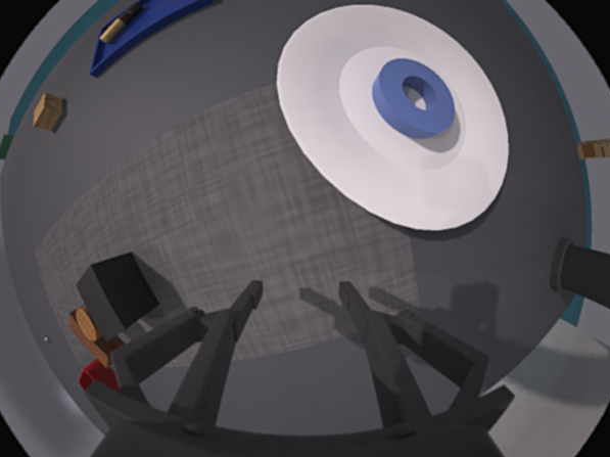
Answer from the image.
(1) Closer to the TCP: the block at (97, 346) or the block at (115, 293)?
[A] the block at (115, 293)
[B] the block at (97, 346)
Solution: A
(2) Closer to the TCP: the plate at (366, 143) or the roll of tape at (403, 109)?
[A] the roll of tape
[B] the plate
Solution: B
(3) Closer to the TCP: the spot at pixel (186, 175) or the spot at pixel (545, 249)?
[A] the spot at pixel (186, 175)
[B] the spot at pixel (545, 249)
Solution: A
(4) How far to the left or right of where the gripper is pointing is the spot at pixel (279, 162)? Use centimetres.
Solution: Left by 1.6 cm.
